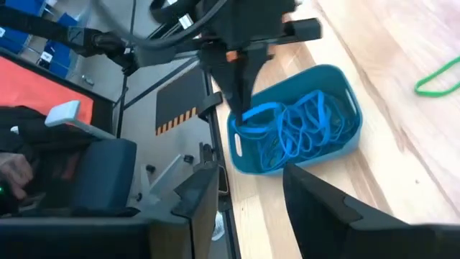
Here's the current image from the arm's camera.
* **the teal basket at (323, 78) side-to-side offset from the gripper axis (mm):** right 99
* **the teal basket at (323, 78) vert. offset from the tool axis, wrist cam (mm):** up 18
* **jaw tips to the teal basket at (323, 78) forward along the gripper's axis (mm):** 183
